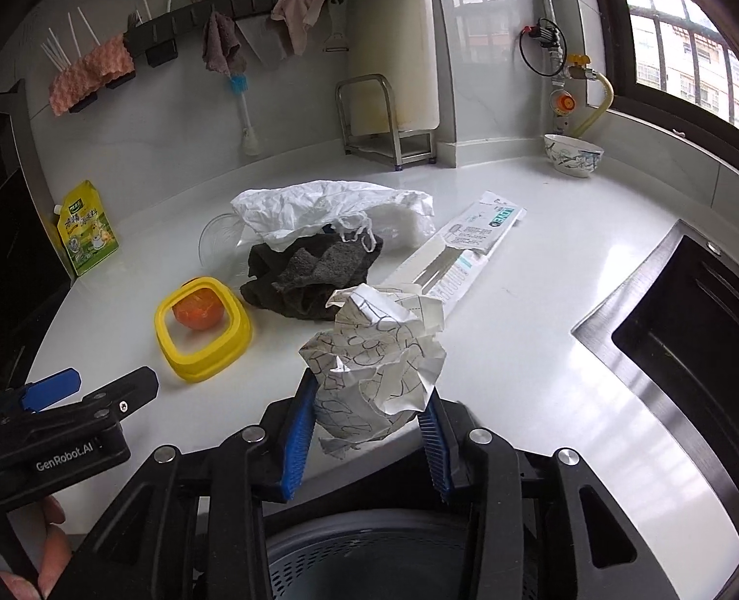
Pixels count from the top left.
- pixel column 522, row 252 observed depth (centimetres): 24.3
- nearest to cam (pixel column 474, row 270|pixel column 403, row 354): pixel column 403, row 354
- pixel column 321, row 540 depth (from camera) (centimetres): 15.5
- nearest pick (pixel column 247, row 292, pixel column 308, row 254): pixel column 308, row 254
